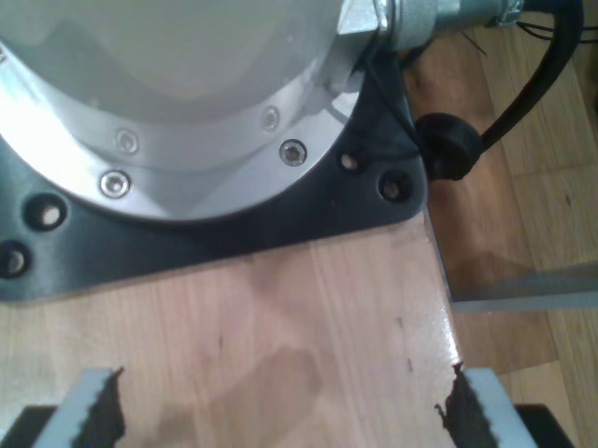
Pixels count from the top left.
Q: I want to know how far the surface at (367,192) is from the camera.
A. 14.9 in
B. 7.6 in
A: B
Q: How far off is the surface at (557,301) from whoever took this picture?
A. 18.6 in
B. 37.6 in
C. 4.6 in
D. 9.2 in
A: A
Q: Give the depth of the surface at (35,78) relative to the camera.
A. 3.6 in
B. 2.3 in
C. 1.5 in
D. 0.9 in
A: A
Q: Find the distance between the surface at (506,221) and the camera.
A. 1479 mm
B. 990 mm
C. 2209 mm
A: B
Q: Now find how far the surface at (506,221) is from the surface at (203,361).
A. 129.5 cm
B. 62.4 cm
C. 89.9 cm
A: C
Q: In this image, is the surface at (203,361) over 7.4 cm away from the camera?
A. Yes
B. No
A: A
